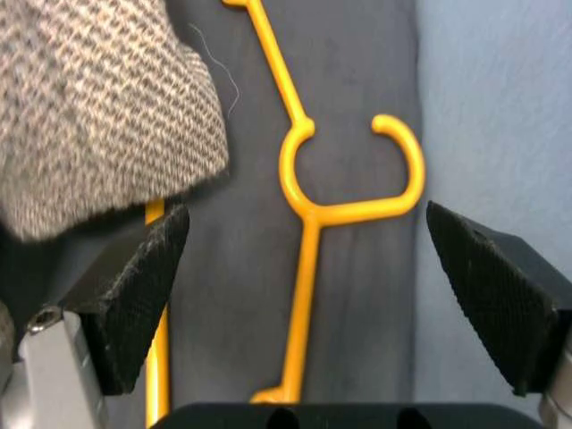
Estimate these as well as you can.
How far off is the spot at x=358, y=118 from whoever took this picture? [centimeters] 23.3
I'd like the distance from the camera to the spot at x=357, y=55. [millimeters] 243
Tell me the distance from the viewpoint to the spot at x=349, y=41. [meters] 0.244
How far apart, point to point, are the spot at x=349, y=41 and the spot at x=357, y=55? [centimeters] 1.2
